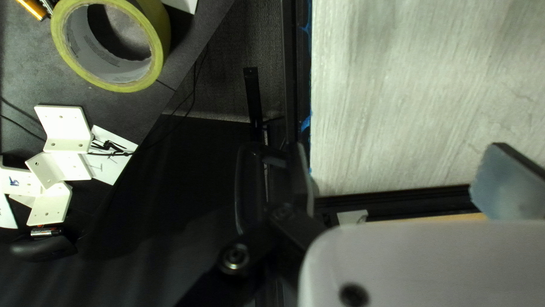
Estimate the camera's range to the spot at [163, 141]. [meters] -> Close to 1.055 meters.
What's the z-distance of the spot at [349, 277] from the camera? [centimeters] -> Approximately 7.2 centimeters.
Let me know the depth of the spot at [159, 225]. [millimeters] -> Roughly 801 millimeters.
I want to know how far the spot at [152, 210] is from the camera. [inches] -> Estimated at 32.8 inches.
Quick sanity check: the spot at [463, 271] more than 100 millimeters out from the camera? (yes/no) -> no
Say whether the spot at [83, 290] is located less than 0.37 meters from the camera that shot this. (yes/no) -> no
